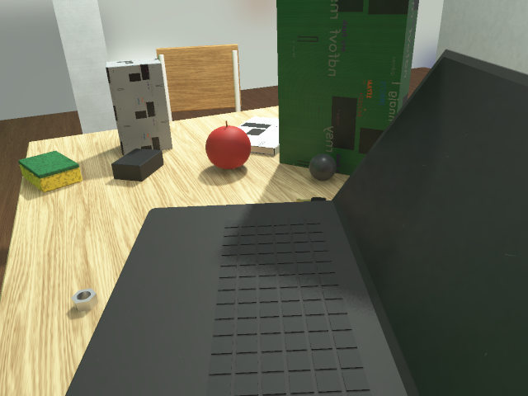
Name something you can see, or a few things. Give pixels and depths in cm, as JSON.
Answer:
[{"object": "ball", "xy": [322, 167], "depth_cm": 60.8}, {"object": "laptop", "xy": [345, 270], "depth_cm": 41.3}]

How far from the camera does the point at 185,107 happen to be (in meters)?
2.33

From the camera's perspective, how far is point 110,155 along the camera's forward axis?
76.2cm

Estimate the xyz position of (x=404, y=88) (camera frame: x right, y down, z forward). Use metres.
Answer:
(0.192, -0.149, 0.584)

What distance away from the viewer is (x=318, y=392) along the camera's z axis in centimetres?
29.0

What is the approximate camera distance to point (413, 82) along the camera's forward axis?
205.92 inches

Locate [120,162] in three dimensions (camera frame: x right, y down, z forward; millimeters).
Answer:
(-220, -55, 657)

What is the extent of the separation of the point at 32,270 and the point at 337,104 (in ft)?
1.44

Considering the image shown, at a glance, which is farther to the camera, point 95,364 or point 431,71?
point 431,71

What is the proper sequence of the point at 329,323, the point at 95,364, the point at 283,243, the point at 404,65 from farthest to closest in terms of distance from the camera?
the point at 404,65 → the point at 283,243 → the point at 329,323 → the point at 95,364

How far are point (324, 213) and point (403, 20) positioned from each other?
0.26 meters

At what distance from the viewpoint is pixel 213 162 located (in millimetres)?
666

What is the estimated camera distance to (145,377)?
30.6 centimetres

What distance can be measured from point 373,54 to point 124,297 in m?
0.42

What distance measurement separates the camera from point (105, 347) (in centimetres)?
33.3

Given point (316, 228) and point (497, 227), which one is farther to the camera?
point (316, 228)

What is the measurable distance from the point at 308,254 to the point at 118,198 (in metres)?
0.30

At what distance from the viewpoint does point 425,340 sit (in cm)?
29.5
